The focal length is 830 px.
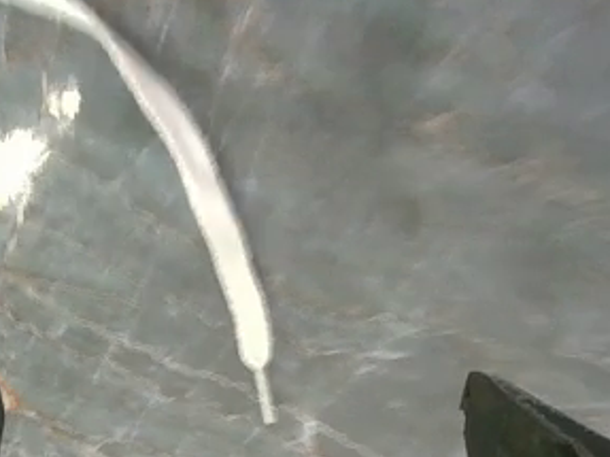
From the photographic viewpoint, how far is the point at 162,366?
0.220m

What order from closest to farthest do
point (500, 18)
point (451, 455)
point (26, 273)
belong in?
point (500, 18), point (26, 273), point (451, 455)

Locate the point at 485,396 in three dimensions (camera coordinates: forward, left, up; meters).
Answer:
(0.141, -0.030, -0.028)

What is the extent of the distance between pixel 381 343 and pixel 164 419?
2.54 inches

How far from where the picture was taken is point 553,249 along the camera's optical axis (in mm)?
209

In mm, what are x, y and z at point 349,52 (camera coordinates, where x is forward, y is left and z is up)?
(183, -9, 38)

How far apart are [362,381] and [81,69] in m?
0.109

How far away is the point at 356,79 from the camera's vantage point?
186 mm

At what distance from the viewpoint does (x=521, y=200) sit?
0.662ft

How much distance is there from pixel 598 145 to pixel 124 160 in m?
0.108

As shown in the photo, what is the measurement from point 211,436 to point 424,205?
0.296 ft

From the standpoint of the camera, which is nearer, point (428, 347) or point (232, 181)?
point (232, 181)

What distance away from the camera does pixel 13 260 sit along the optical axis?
7.97 inches

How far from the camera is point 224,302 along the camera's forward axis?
0.693 ft

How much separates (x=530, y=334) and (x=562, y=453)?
11.5cm

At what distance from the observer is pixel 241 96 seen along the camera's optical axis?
18.6 cm

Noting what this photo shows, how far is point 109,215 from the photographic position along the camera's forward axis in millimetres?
198

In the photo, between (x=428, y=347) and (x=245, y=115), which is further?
(x=428, y=347)

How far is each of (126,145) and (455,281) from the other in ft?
0.288

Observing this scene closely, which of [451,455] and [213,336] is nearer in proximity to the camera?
[213,336]

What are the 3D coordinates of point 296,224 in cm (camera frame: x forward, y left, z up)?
(20.2, 0.2, 0.1)

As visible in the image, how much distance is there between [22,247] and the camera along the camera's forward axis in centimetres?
20.1

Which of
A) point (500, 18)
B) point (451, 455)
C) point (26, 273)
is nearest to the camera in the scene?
point (500, 18)
